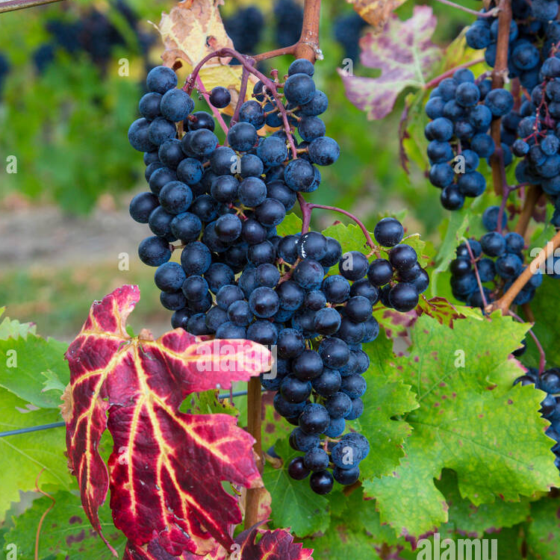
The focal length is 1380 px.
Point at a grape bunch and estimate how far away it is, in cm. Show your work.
Location: (262, 259)
Edge pixels: (163, 66), (355, 477)
Apparent size = √((355 - 163)² + (477 - 66)²) = 454 px
True size ≈ 19.2 cm
Depth = focal length × true size / apparent size = 1380 × 19.2 / 454 = 58.4 cm
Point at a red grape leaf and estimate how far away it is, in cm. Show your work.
Location: (155, 425)
Edge pixels: (112, 295), (195, 543)
Apparent size = √((195 - 112)² + (543 - 295)²) = 262 px
True size ≈ 10.5 cm
Depth = focal length × true size / apparent size = 1380 × 10.5 / 262 = 55.3 cm
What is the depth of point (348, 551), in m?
0.660
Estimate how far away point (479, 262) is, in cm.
71.9
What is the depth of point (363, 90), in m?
0.791
